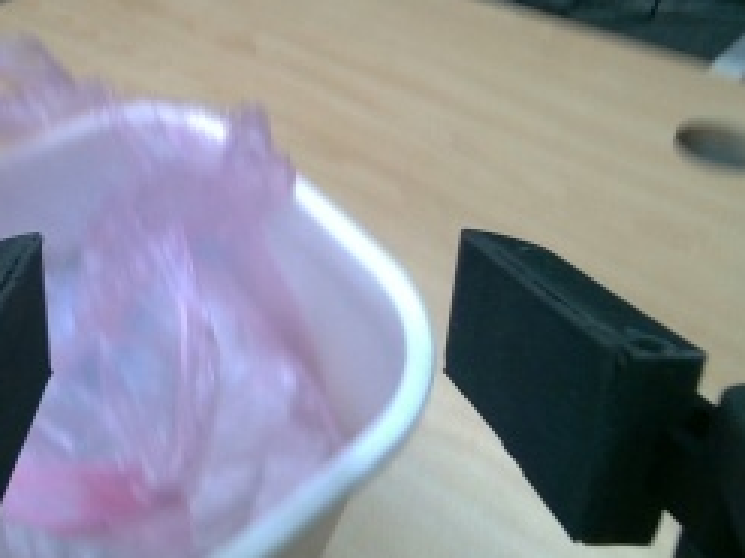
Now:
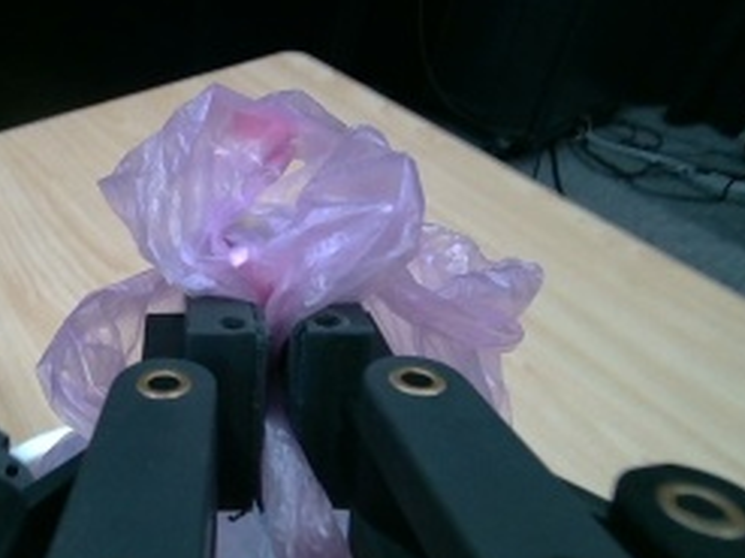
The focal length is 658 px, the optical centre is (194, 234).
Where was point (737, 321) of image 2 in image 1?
[645, 69]
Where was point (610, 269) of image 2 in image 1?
[526, 48]
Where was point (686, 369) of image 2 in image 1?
[601, 116]
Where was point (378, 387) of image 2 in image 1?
on the gripper
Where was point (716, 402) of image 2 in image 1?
[629, 137]
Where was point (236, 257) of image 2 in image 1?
moved
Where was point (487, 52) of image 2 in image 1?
out of view
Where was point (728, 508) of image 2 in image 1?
on the gripper
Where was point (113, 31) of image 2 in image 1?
out of view
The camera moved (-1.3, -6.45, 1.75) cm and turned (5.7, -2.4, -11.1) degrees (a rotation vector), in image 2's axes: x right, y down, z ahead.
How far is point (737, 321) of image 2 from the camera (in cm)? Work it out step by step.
Same point in image 1: (645, 69)
Lens distortion: small
Corrected for the turn = (645, 69) rotated by (-5.7, 2.4, 11.1) degrees = (698, 226)
Parallax in y = 226 - 321 = -95 px
Pixels from centre = 226 - 234 = -8 px
Depth = (focal length * move down - pixels from centre * move ahead) / parallax = (658 * (-6.45) - (-8) * 1.75) / (-95) = (-4244.1 - (-14)) / (-95) = -4230.1 / (-95) = 44.5 cm
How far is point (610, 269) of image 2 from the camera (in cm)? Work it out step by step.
Same point in image 1: (526, 48)
Lens distortion: small
Corrected for the turn = (526, 48) rotated by (-5.7, 2.4, 11.1) degrees = (579, 183)
Parallax in y = 183 - 269 = -86 px
Pixels from centre = 183 - 234 = -51 px
Depth = (focal length * move down - pixels from centre * move ahead) / parallax = (658 * (-6.45) - (-51) * 1.75) / (-86) = (-4244.1 - (-89.25)) / (-86) = -4154.85 / (-86) = 48.3 cm
